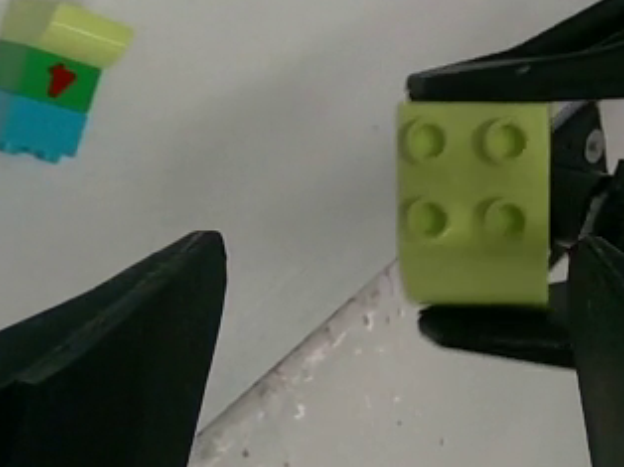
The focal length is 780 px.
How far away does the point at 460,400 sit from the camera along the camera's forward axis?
0.613 metres

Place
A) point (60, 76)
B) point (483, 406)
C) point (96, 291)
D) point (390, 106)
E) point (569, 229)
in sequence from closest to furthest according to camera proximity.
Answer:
point (96, 291)
point (60, 76)
point (390, 106)
point (569, 229)
point (483, 406)

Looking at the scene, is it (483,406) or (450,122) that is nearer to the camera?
(450,122)

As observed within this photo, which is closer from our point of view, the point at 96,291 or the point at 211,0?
the point at 96,291

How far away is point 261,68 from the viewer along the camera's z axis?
41.5cm

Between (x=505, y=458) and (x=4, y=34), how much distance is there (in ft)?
1.764

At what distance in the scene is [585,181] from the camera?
21.66 inches

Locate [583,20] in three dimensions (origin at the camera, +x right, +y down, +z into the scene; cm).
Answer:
(6.3, -5.0, 17.2)

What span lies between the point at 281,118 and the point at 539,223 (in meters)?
0.293

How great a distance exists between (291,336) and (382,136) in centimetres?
13.5

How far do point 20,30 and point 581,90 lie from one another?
244 mm

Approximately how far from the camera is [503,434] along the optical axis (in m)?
0.669

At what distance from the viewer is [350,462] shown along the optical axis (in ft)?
1.784

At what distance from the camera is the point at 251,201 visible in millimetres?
434

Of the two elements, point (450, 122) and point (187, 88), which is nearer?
point (450, 122)

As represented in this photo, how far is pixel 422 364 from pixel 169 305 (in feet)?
1.530

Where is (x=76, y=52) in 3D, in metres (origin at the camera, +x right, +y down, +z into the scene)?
(-0.092, -0.072, 0.314)

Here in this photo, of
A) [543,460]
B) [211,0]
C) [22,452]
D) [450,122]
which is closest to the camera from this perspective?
[22,452]

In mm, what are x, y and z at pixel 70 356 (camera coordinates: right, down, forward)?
(-27, 14, 93)

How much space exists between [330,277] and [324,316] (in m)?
0.025

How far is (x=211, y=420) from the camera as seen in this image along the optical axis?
0.456 m

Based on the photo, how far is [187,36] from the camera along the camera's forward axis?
382mm

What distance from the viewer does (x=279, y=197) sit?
0.446 metres
